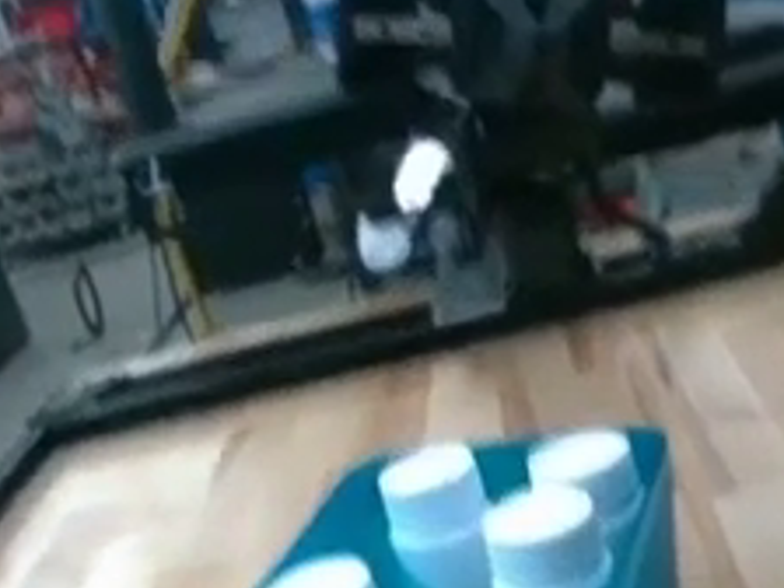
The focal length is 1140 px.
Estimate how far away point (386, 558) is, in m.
0.436
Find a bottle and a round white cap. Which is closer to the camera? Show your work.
Bottle: pixel (432, 484), depth ≈ 40.5 cm
Round white cap: pixel (540, 523), depth ≈ 35.9 cm
Depths: 35.9 < 40.5
Answer: round white cap
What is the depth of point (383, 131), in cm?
113.1
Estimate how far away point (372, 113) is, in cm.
111.9
